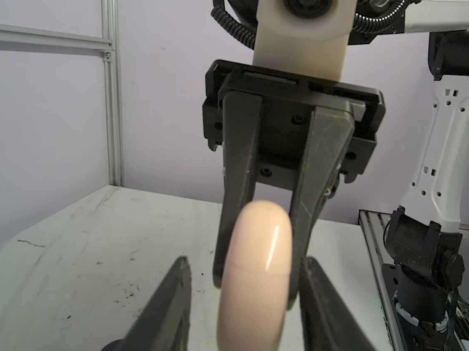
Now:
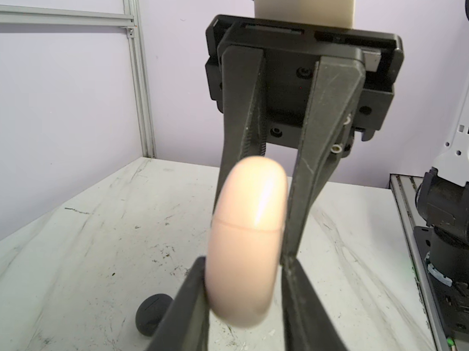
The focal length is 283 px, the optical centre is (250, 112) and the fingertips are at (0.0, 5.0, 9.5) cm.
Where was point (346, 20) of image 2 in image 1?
[336, 74]
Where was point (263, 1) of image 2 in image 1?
[264, 52]
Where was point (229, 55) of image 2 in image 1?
[230, 100]
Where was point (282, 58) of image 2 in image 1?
[278, 105]
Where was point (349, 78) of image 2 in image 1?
[341, 128]
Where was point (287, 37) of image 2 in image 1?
[283, 86]
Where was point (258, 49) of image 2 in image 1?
[258, 95]
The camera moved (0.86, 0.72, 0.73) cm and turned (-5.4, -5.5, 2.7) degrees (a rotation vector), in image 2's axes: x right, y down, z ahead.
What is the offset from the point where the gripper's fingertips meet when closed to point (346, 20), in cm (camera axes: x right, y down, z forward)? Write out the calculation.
In image 1: (336, 74)
Lens distortion: small, but non-square pixels can throw off triangulation
Depth by eye ≈ 14.3 cm
Right of the camera ≈ 4.9 cm
Down from the camera ≈ -4.4 cm
Offset = (right, down, depth) - fingertips = (4.9, -4.4, 14.3) - (0.0, 5.0, 9.5) = (4.9, -9.4, 4.8) cm
If I closed now, would that point be between the fingertips? no
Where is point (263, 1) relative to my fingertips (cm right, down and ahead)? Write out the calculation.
In image 1: (264, 52)
Lens distortion: small, but non-square pixels can throw off triangulation
Depth by eye ≈ 14.7 cm
Right of the camera ≈ 0.7 cm
Down from the camera ≈ -5.5 cm
Offset = (right, down, depth) - fingertips = (0.7, -5.5, 14.7) - (0.0, 5.0, 9.5) = (0.7, -10.5, 5.2) cm
If I closed now, would that point be between the fingertips? no
